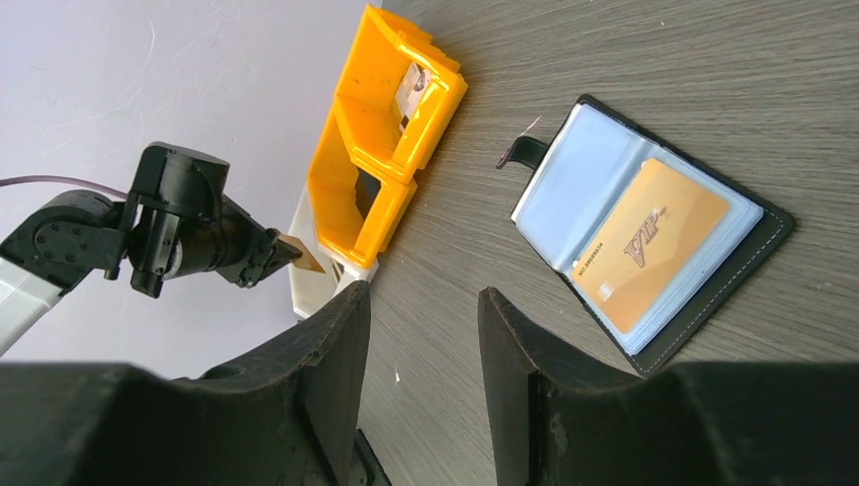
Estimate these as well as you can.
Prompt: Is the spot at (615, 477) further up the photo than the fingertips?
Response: No.

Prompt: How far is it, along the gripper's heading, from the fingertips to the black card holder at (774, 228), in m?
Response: Still 0.043 m.

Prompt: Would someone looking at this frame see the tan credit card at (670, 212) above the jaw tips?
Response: Yes.

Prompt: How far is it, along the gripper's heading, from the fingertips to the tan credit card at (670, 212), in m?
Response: Still 0.075 m.

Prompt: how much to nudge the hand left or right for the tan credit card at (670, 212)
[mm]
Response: 126 mm to the right, more or less.

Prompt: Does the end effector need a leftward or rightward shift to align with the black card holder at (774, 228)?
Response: Going by the photo, right.

